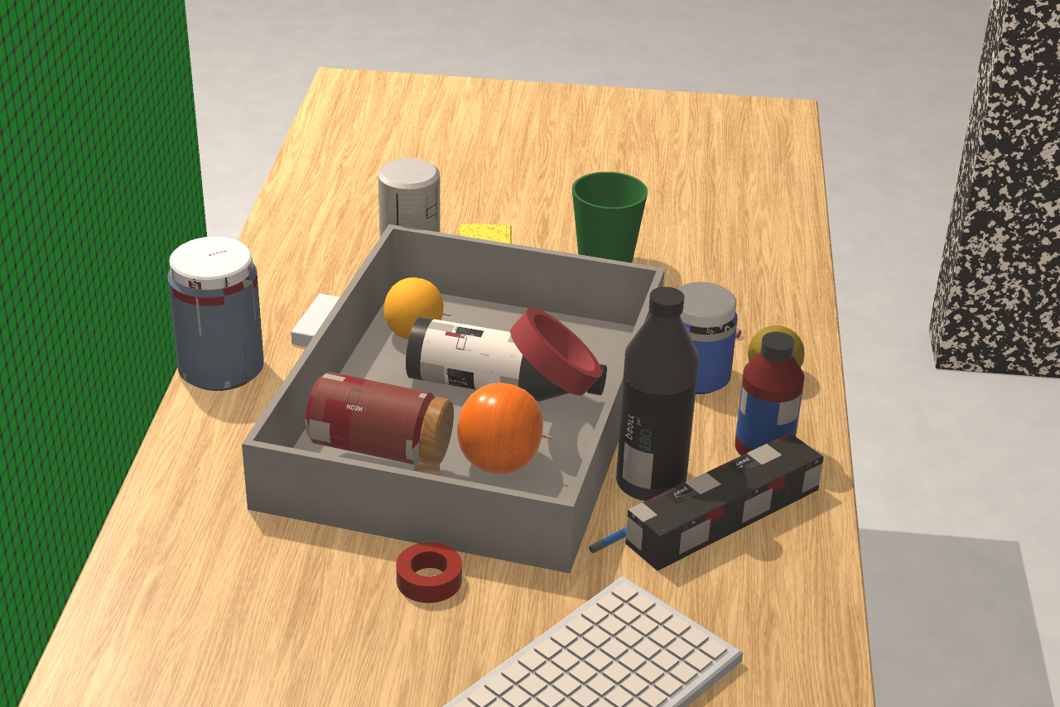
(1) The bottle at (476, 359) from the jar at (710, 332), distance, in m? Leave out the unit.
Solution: 0.23
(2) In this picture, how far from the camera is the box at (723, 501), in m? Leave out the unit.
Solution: 1.49
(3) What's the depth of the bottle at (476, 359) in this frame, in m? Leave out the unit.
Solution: 1.64
